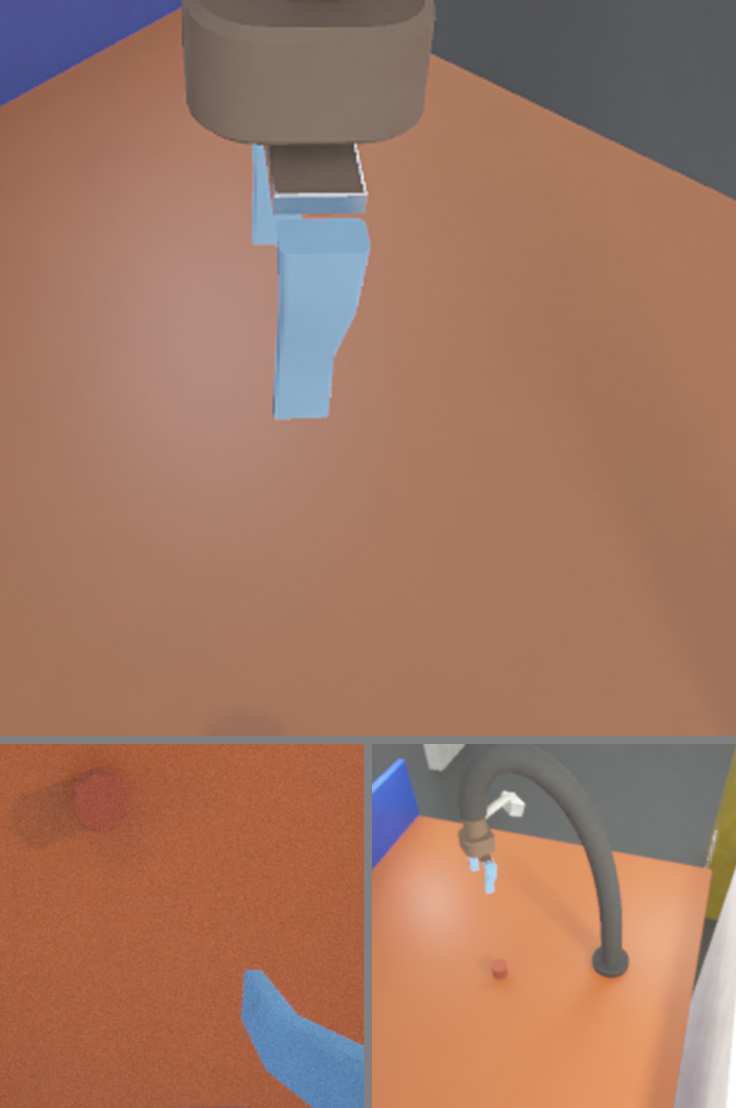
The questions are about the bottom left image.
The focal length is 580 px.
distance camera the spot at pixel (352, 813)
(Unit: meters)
The camera is 0.461 meters from the spot at pixel (352, 813).
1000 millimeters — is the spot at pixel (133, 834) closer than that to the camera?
yes
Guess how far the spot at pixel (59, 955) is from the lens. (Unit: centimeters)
Its depth is about 46.8 centimeters.
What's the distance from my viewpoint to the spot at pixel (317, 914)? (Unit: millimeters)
The spot at pixel (317, 914) sits about 490 millimeters away.
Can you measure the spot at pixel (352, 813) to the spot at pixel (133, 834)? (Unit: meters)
Straight line: 0.169 meters.
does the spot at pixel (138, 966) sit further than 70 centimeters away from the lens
no
